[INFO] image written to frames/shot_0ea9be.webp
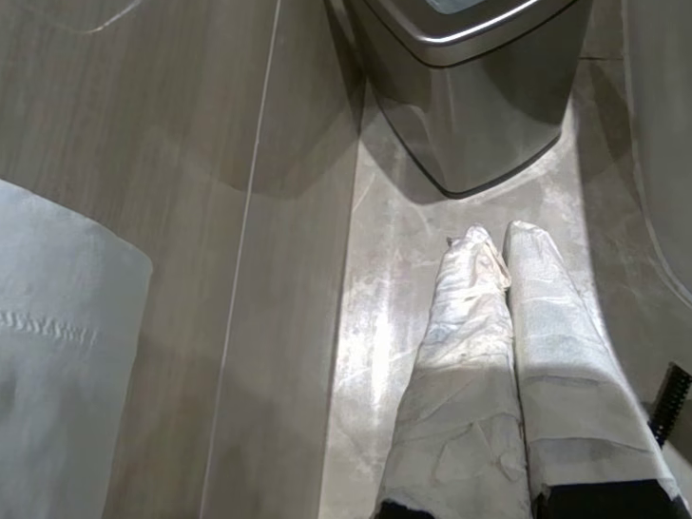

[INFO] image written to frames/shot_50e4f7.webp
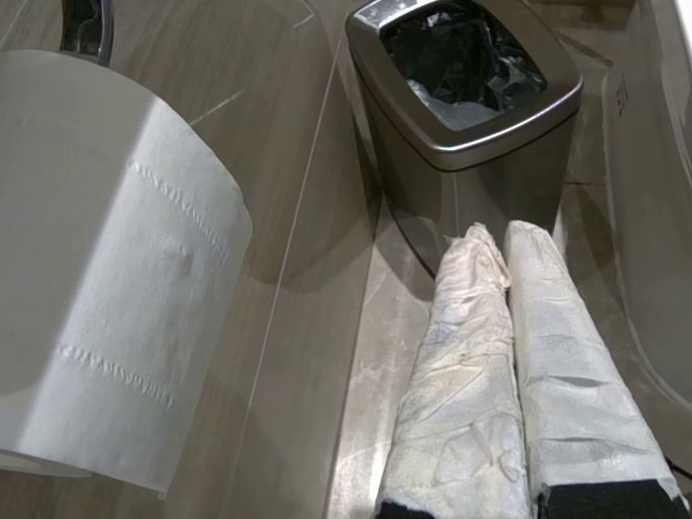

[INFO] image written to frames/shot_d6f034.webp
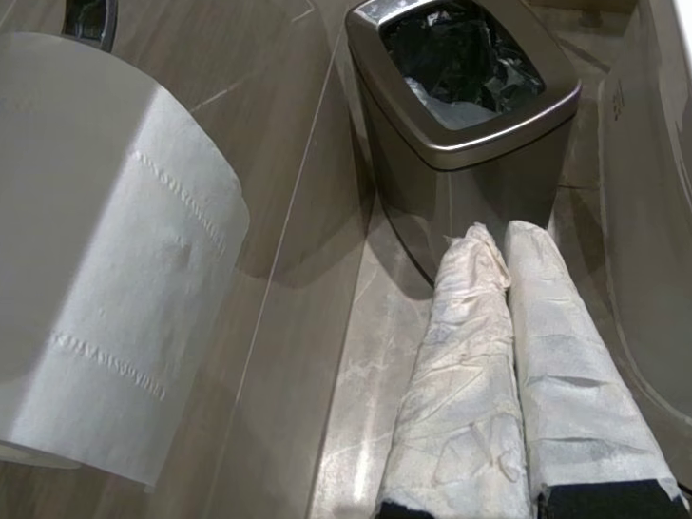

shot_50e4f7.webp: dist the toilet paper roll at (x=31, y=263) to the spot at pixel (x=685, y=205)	0.417 m
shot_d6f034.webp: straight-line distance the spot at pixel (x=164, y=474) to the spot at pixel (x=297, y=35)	0.366 m
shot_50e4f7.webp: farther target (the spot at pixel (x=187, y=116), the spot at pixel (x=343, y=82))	the spot at pixel (x=343, y=82)
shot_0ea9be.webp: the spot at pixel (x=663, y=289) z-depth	0.652 m
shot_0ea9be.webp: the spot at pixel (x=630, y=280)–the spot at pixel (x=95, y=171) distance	0.570 m
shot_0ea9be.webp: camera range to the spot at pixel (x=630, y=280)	0.661 m
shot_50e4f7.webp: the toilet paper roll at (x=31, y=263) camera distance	0.162 m
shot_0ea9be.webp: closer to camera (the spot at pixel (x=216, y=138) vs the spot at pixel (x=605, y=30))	the spot at pixel (x=216, y=138)
